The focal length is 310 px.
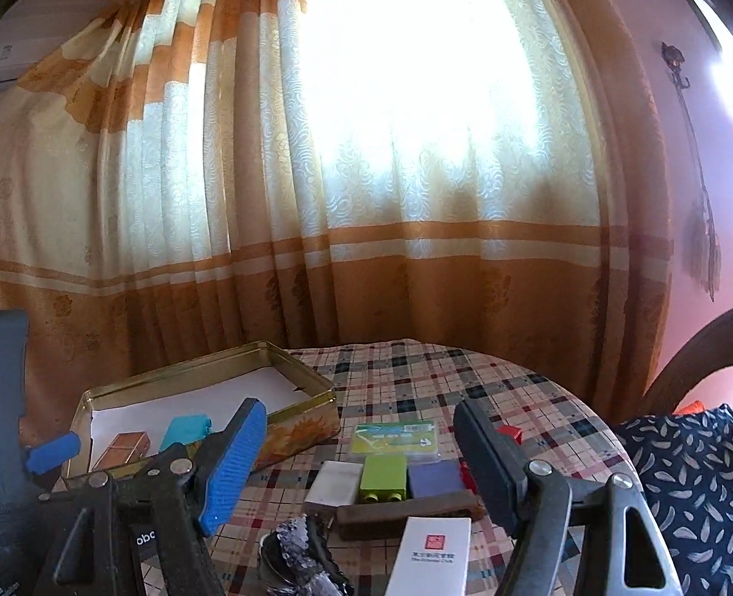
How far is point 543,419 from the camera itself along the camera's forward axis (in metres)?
0.256

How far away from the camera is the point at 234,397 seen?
1.184 ft

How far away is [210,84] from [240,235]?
18.65 inches

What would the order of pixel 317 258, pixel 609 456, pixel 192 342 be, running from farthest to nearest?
pixel 192 342 > pixel 317 258 > pixel 609 456

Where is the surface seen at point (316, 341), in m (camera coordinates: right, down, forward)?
(-0.118, 0.102, 0.733)

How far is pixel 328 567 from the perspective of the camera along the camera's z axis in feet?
0.410

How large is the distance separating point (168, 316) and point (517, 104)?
1204 millimetres

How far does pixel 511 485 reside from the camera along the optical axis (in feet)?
0.207

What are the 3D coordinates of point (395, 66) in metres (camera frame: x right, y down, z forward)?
(0.059, -0.452, 0.486)

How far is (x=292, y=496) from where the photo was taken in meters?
0.212

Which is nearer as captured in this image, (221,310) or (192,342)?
(221,310)

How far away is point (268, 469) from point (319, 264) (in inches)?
18.26

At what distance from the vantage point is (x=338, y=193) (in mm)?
581

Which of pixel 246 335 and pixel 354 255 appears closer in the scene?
pixel 354 255

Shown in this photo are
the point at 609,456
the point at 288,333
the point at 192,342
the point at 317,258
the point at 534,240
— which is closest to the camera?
the point at 609,456

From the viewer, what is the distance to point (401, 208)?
544 millimetres

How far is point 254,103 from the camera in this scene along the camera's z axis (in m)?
0.615

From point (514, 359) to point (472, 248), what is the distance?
0.218m

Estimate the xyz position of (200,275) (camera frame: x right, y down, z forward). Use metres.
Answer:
(-0.480, -0.072, 0.822)

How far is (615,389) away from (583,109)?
46.6 centimetres

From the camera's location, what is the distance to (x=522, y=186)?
19.22 inches

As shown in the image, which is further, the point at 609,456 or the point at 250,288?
the point at 250,288

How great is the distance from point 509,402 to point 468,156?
1.388ft
